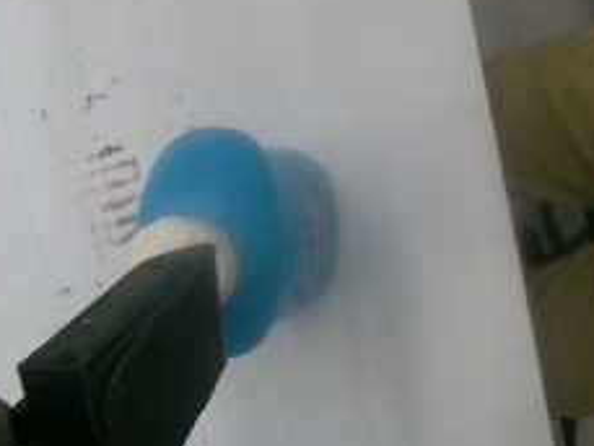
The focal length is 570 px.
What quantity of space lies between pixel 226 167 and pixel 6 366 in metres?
0.284

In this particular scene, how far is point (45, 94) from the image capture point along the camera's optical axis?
0.388 meters

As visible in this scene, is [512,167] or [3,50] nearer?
[3,50]

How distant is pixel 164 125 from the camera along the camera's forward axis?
374mm

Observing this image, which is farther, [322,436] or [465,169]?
[322,436]

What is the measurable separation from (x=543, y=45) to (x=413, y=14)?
17.2 centimetres

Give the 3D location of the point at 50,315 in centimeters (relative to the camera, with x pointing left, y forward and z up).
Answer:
(15.6, 39.4, -6.0)

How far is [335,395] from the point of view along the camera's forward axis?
360 millimetres

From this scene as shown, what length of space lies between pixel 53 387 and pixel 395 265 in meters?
0.297

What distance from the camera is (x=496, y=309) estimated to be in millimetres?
339

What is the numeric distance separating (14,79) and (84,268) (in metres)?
0.127

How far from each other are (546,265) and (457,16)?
295 mm

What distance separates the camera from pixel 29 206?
39.3 cm

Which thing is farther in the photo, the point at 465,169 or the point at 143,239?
the point at 465,169

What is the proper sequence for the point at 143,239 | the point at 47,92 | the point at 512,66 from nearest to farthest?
the point at 143,239, the point at 47,92, the point at 512,66

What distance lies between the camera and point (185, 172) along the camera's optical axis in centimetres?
19.9

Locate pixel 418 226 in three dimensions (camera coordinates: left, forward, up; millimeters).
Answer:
(-77, 346, -2)

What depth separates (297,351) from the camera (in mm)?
364

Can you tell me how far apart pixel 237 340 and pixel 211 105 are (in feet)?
0.691

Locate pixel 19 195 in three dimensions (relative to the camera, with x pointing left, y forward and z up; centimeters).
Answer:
(17.4, 39.4, 1.7)

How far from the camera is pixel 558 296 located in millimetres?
490

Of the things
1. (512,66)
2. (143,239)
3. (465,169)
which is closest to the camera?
(143,239)

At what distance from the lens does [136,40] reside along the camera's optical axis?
0.375 m
